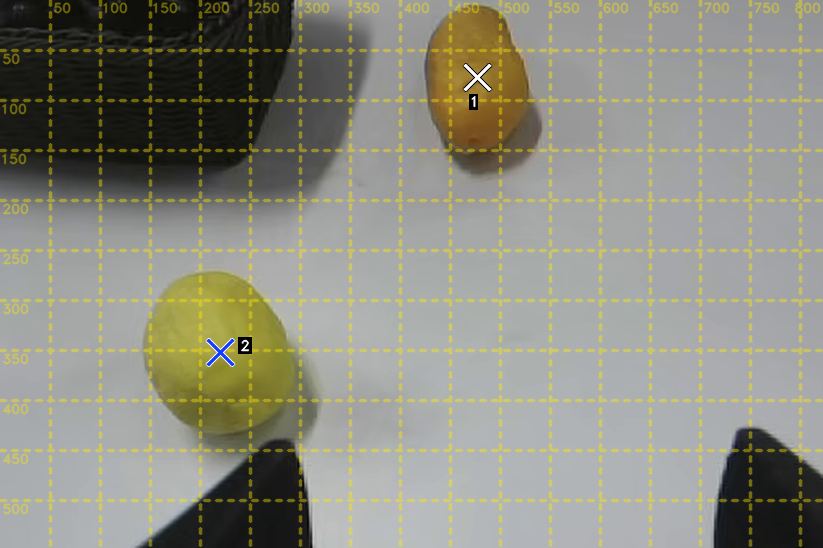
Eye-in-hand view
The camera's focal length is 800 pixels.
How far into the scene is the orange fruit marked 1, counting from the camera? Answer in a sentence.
The orange fruit marked 1 is at a depth of 0.483 meters.
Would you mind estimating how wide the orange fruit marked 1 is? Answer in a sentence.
Width-wise, the orange fruit marked 1 comes in at 0.062 meters.
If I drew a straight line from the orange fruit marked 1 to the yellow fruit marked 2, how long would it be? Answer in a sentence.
The orange fruit marked 1 and the yellow fruit marked 2 sit about 0.233 meters from each other.
